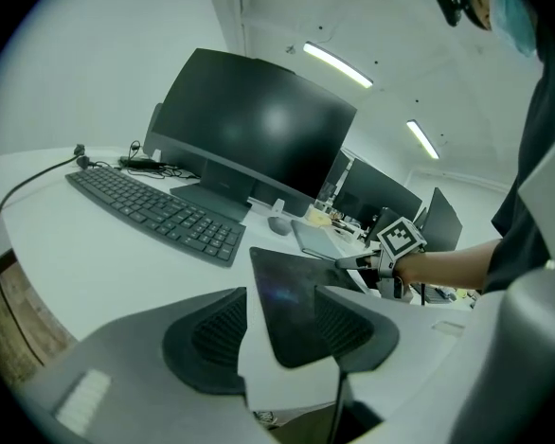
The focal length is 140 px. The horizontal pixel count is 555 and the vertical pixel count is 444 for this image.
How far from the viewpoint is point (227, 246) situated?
0.220 metres

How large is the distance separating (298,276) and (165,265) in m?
0.211

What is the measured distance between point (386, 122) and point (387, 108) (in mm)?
484

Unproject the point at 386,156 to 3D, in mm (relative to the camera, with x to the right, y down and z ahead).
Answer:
(3050, -1821, 3147)

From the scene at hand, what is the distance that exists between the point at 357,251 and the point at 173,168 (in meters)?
0.806

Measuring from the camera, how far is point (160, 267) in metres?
0.146

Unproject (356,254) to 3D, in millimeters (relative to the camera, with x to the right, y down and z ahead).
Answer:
(301, 126, 496)

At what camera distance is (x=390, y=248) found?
22.6cm

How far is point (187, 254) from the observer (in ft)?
0.611

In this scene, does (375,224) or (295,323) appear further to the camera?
(375,224)

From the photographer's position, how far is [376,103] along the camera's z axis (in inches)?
87.65

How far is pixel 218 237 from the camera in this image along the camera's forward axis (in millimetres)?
230

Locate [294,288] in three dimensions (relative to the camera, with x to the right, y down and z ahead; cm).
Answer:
(2.6, 10.7, 21.8)

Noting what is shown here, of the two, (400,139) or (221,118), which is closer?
(221,118)

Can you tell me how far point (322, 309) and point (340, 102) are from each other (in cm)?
48.2

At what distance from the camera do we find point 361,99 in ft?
7.725

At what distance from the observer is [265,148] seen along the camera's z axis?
0.344 meters

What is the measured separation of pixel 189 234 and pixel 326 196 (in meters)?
0.950

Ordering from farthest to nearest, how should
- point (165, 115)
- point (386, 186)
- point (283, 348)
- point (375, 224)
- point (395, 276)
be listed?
point (386, 186) > point (375, 224) > point (165, 115) > point (395, 276) > point (283, 348)

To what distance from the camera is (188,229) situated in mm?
210

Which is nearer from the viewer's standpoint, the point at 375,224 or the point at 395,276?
the point at 395,276

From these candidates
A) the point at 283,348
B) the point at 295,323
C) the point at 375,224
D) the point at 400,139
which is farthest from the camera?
the point at 400,139

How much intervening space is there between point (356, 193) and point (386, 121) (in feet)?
11.934
